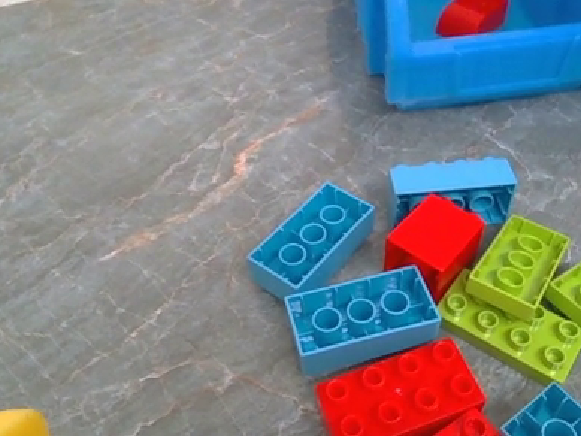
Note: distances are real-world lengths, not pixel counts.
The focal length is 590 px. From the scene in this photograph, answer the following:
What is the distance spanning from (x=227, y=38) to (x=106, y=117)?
0.387 ft

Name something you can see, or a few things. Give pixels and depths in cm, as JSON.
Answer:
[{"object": "flat red brick", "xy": [401, 400], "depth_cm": 23.5}]

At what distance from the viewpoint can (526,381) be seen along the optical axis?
254 mm

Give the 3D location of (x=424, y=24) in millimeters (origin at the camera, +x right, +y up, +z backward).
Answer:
(105, 150, -450)

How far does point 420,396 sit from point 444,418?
1.3 cm

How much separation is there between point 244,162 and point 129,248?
0.087 m

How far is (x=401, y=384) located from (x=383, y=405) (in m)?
0.015

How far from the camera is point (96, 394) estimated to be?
26.7 cm

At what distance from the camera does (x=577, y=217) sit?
1.033 feet

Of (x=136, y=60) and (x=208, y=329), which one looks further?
(x=136, y=60)

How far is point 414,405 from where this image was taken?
9.14 inches

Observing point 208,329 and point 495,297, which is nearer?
point 495,297

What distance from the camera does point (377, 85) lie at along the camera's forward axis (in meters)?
0.406

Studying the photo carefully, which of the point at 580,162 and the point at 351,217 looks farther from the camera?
the point at 580,162

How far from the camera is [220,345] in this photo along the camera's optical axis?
0.916 ft

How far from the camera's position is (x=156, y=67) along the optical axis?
17.21 inches

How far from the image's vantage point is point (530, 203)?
1.060 ft

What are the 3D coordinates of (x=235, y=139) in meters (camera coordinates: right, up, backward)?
(-0.035, 0.050, -0.378)
